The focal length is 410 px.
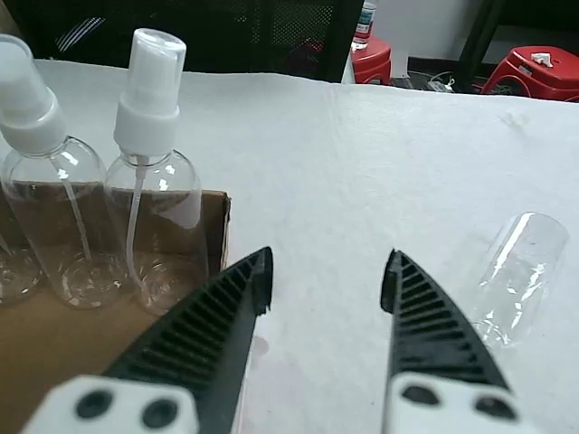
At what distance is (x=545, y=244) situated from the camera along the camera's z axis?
302 mm

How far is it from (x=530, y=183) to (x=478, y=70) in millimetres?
1211

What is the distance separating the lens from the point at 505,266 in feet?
0.926

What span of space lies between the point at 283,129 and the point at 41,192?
0.782 feet

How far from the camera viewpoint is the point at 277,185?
12.50 inches

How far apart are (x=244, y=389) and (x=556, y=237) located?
0.837 feet

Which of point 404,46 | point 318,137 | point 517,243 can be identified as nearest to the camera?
point 517,243

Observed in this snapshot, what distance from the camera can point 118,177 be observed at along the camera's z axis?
0.532 feet

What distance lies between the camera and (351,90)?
42.1 cm

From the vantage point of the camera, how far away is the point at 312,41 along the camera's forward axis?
0.492 m

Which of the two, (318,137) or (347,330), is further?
(318,137)

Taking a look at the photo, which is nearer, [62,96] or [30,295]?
[30,295]

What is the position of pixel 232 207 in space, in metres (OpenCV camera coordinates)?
(-0.047, -0.007, 0.295)

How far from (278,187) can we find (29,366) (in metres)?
0.191

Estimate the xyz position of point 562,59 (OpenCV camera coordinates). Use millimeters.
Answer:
(685, -410, 1054)

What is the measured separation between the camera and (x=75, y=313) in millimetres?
221

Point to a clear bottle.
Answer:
(516,270)

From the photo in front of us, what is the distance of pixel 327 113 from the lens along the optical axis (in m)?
0.400
